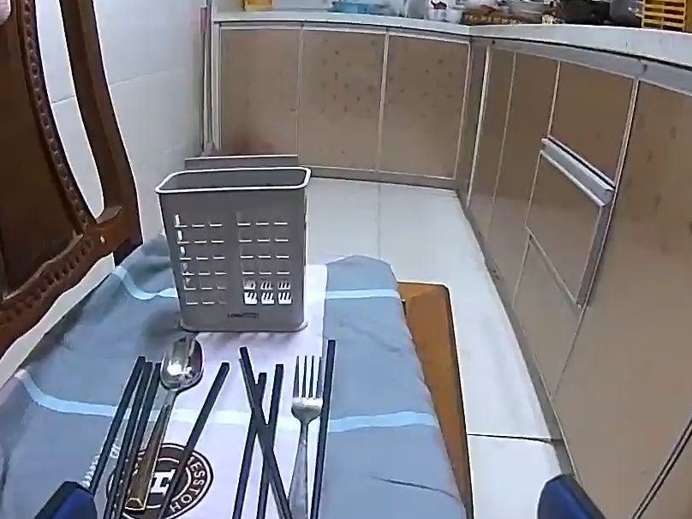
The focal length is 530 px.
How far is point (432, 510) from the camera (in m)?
0.335
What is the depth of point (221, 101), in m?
2.241
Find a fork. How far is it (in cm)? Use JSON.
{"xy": [305, 416], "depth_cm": 43.1}
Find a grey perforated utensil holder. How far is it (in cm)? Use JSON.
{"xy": [239, 245], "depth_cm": 49.6}
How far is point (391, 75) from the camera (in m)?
2.123
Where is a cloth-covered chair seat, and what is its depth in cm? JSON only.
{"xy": [380, 489], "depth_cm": 35.6}
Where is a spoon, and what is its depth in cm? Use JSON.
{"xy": [179, 373], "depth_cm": 46.9}
